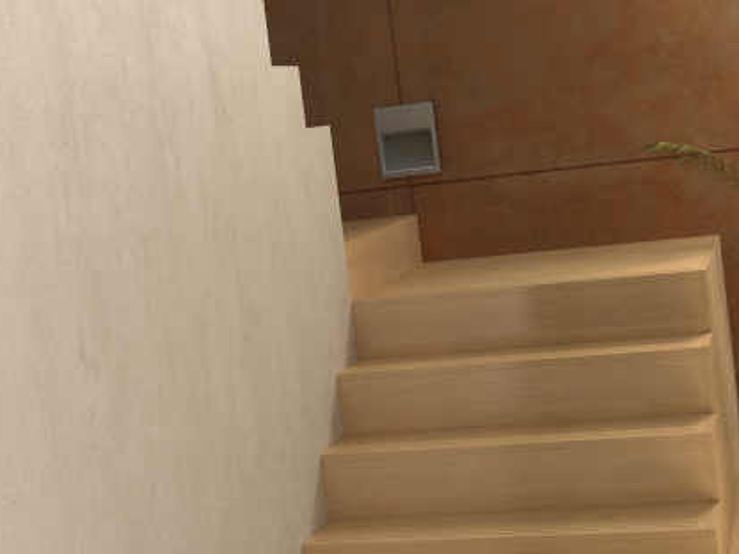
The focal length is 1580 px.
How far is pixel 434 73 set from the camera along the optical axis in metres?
5.69

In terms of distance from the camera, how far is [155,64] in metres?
3.47

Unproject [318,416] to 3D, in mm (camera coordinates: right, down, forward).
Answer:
(-143, 386, 4403)

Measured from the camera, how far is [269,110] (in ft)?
13.9

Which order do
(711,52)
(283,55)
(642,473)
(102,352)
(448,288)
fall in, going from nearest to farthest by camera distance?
(102,352), (642,473), (448,288), (711,52), (283,55)

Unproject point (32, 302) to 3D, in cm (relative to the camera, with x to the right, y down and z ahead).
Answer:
(-61, 5, 281)

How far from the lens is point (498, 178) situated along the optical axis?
5.68 m

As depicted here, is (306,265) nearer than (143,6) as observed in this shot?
No

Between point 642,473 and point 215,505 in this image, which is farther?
point 642,473

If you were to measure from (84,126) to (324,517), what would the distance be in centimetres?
166

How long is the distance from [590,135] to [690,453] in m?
1.73

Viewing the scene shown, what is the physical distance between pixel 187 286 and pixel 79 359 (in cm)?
60

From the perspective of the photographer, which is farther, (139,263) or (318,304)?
(318,304)

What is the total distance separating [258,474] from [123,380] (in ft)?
2.64

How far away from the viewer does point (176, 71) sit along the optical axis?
3.59m

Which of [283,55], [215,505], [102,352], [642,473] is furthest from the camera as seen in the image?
[283,55]

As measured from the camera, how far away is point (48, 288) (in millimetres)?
2878

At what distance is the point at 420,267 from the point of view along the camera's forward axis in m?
5.63

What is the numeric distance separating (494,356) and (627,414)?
42cm

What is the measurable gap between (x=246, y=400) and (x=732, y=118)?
2.38m

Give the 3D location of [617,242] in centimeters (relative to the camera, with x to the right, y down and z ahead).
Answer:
(87, -12, 560)

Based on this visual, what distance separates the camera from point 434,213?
5.75 metres

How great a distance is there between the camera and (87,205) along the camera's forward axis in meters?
3.07
